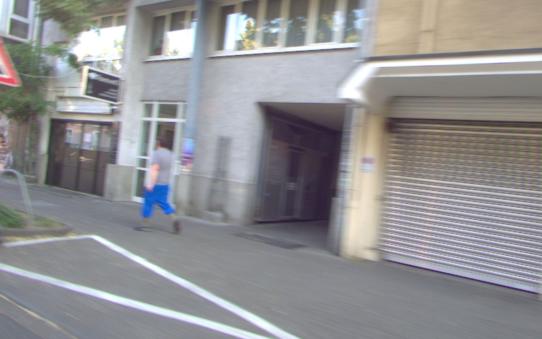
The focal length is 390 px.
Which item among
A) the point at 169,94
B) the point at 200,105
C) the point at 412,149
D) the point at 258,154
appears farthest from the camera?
the point at 169,94

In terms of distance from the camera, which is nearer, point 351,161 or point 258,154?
point 351,161

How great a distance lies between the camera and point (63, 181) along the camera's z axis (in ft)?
45.0

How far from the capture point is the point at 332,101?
27.3 ft

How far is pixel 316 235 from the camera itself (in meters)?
9.27

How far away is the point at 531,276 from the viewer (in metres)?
5.82

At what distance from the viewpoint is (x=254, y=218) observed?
32.7ft

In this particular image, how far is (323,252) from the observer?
24.6 feet

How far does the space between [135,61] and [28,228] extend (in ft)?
21.0

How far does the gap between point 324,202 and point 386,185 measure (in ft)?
20.8

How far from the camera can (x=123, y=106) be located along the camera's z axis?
1189 cm

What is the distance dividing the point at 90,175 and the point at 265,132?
6.37 meters

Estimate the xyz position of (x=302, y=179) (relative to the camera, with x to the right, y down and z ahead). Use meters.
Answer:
(0.93, 0.29, 11.41)

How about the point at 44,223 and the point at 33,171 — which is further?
the point at 33,171

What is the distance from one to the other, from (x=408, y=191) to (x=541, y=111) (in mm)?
2487

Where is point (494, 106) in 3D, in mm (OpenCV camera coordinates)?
(3670, -1004, 6153)

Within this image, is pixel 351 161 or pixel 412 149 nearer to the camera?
pixel 351 161

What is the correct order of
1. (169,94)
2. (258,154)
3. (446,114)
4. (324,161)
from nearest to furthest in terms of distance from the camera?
1. (446,114)
2. (258,154)
3. (169,94)
4. (324,161)

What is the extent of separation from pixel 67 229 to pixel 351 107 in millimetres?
5350

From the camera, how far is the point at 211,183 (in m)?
10.3

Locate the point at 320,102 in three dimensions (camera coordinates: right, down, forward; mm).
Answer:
(1085, -1394, 8556)

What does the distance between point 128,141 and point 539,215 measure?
10.6 m

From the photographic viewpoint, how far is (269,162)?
1019cm
